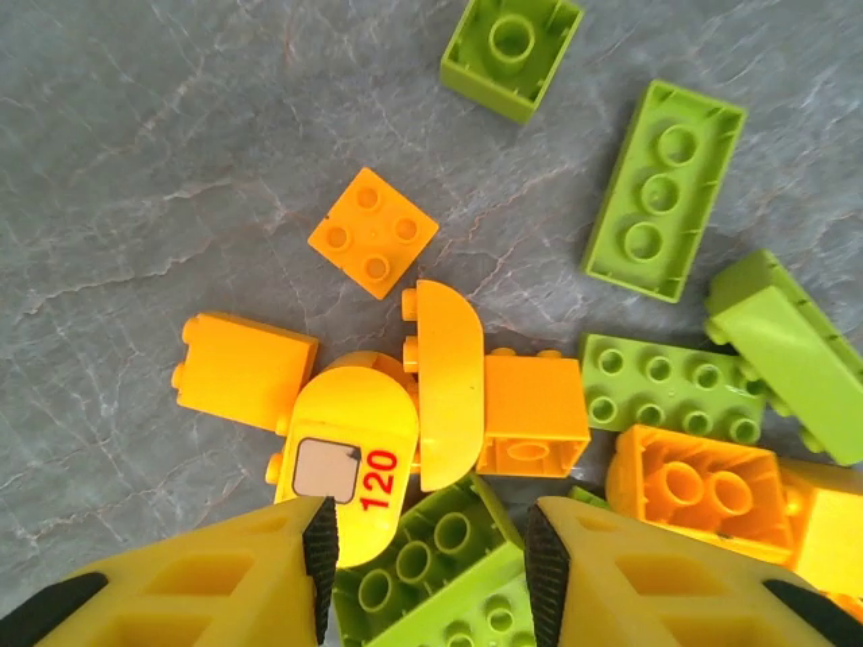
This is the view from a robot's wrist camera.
After turning the printed photo 360 degrees, which side of the orange block located at (375,232) is the orange square brick located at (537,434) on, left or right?
right

Which would be the incorrect pick if the instruction was 'take the one on the right in this view', the orange square brick located at (537,434) or the orange block located at (375,232)?
the orange block

Ranking the objects by how close they appear to the image's bottom edge, closest first, does the orange square brick located at (537,434) rank above the orange block located at (375,232)?
yes

